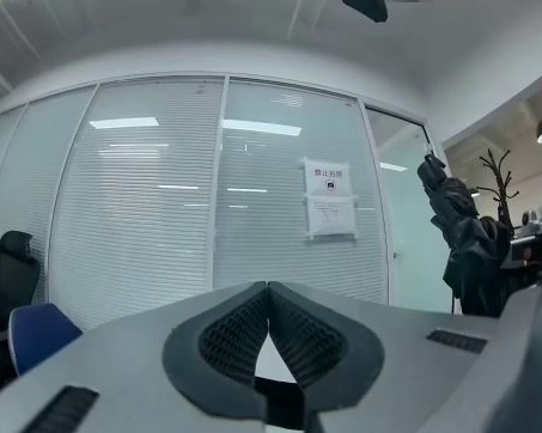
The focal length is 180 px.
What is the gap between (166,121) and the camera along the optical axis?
3.027 feet

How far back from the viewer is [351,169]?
111.9cm

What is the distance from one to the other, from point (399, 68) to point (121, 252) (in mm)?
3172

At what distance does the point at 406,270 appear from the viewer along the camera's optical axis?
3.814 feet

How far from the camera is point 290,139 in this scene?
106.0 centimetres

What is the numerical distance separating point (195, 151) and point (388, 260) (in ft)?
4.506

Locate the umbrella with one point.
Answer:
[469,239]

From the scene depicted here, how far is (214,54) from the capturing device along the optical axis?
1058mm

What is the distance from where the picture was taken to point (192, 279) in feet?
2.749

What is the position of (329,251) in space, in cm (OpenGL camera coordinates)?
(33.4, -20.6, -101.0)

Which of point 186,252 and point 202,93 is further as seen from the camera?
point 202,93

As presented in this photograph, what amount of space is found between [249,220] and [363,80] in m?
1.664

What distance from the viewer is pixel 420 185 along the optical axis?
1316mm

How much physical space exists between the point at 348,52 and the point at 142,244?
2.443m

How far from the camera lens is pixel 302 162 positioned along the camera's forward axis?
105.1cm

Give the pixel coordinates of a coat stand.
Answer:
(499, 181)

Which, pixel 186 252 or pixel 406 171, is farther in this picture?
pixel 406 171

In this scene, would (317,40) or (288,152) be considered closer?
(288,152)

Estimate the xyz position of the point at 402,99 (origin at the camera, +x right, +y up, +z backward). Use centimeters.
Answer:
(138.4, 116.6, -139.1)
